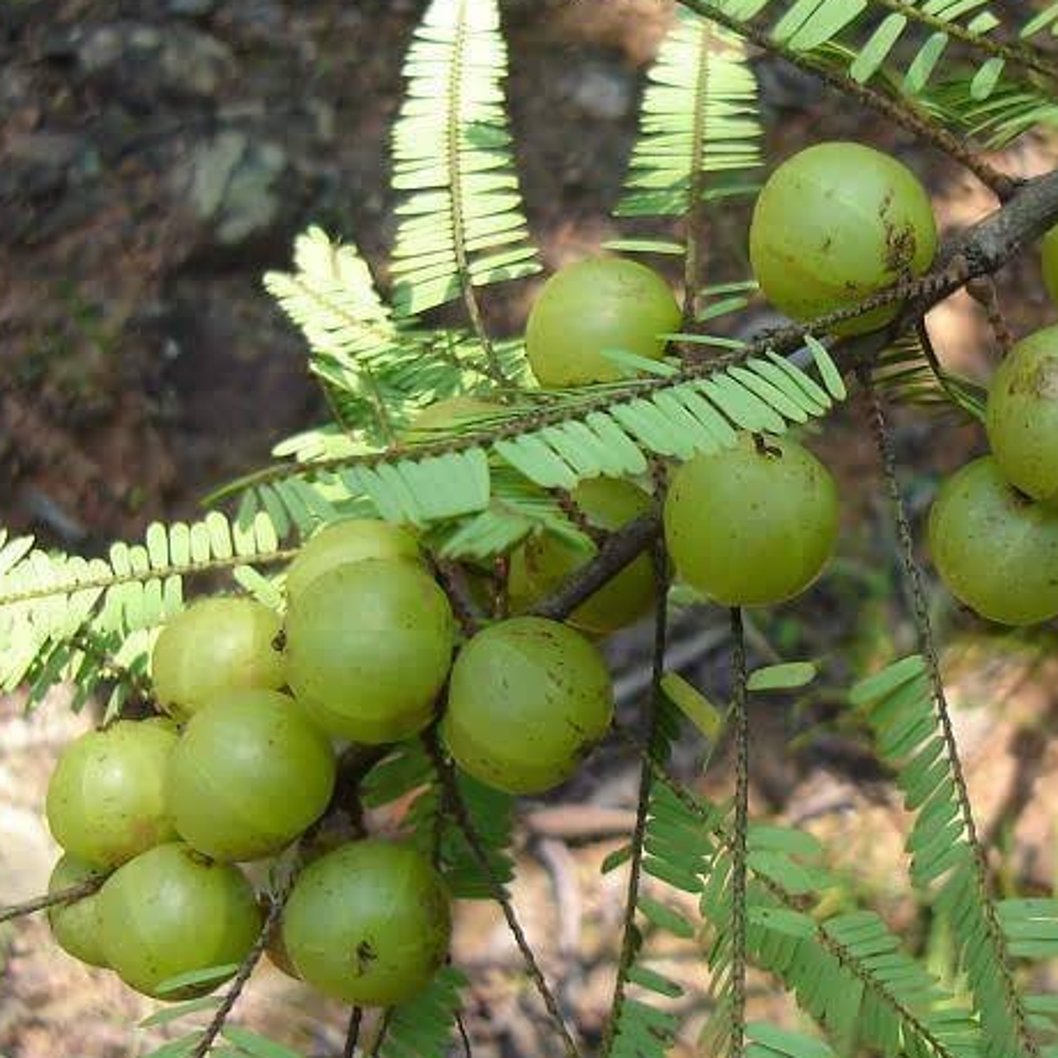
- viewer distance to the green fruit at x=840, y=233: 285 millimeters.
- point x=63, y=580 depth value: 322 millimeters.
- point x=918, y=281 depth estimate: 288 millimeters.
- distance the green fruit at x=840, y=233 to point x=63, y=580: 133 millimeters.
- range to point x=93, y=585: 323 millimeters.
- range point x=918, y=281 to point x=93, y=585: 136 millimeters.
